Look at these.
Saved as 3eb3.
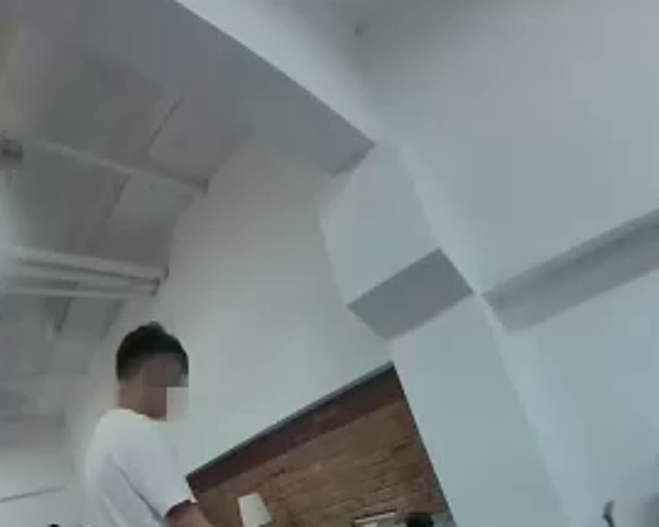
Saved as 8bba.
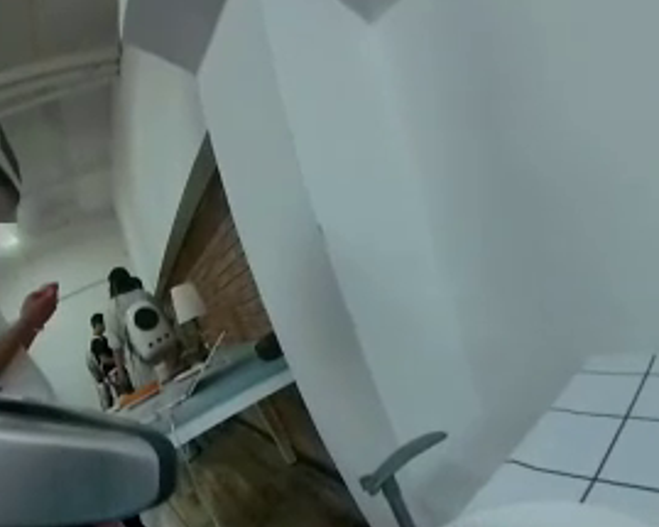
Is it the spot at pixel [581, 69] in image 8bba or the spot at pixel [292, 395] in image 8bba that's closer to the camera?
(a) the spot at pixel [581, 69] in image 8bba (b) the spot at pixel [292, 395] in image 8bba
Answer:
a
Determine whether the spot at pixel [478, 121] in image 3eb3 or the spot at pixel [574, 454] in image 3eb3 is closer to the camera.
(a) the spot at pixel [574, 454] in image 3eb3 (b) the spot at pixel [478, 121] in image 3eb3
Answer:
a
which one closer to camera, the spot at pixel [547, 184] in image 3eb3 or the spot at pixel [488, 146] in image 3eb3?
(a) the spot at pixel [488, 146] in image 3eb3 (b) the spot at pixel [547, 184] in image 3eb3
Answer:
b
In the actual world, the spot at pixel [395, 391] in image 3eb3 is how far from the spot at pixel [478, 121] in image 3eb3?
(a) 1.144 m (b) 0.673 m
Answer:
a
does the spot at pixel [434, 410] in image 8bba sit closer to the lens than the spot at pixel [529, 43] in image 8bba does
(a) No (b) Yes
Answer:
a
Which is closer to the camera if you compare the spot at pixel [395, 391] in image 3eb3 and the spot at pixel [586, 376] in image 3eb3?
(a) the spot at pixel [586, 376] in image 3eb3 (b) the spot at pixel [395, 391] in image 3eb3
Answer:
a
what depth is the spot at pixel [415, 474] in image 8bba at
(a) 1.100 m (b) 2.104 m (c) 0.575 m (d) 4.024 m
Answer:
c
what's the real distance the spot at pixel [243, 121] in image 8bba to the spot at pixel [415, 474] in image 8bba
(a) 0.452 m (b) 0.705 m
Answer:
b
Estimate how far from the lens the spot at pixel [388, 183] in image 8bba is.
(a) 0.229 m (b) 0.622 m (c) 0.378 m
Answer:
b
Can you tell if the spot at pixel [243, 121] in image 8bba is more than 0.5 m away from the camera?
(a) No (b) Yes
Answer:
b
